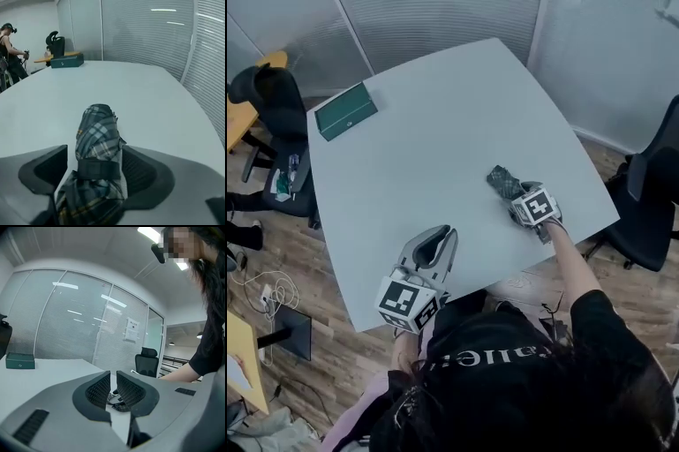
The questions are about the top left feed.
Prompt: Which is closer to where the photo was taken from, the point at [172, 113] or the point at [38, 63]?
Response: The point at [172, 113]

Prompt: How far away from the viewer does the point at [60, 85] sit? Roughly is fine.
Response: Around 315 millimeters

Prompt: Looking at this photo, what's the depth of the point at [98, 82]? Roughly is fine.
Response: Around 344 millimeters

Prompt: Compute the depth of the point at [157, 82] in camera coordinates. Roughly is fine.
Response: Around 392 millimeters

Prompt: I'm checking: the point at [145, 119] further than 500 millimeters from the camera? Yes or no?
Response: No

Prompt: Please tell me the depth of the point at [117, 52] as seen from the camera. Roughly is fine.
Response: Around 897 millimeters

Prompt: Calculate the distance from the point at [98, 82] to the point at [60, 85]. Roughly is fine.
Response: Around 167 millimeters

